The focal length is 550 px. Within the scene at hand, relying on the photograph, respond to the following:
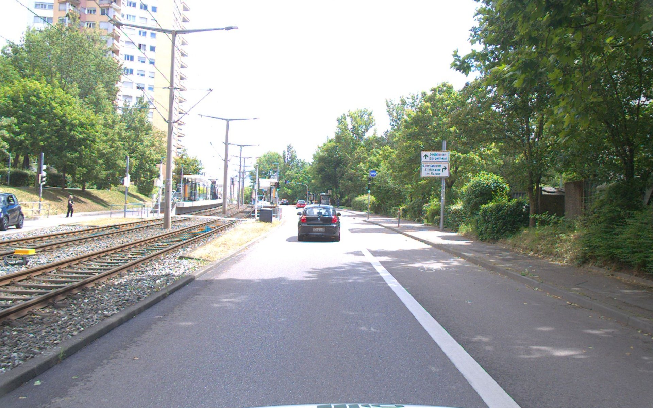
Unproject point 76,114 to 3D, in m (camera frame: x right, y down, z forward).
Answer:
(-21.48, -6.91, 46.16)

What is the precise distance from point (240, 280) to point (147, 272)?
2.33m

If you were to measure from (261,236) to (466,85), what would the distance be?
1031 centimetres

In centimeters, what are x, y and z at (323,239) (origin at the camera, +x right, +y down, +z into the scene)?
(-34, 155, 2308)

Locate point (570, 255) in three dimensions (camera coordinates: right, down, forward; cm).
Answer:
(600, 131, 1383)

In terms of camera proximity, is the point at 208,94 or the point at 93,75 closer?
the point at 208,94

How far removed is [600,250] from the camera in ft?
38.6

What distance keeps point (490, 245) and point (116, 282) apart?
12.8 metres

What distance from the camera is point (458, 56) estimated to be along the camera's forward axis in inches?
369

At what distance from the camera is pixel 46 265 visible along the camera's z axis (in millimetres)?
13035

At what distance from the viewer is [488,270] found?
1293 centimetres

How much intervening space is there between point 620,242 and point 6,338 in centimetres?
1083

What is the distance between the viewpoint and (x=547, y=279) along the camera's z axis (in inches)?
410

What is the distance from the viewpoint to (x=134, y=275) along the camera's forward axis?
450 inches

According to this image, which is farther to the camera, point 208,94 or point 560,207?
point 208,94

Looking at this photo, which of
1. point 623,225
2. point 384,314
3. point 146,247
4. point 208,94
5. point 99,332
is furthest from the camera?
point 208,94

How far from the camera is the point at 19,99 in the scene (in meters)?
43.3

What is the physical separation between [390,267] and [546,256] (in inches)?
184

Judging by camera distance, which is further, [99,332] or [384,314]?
[384,314]

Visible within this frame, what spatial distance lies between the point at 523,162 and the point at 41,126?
3894 centimetres

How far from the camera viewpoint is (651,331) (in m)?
6.84

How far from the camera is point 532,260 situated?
14.1 m

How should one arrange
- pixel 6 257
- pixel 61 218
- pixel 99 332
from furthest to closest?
pixel 61 218
pixel 6 257
pixel 99 332
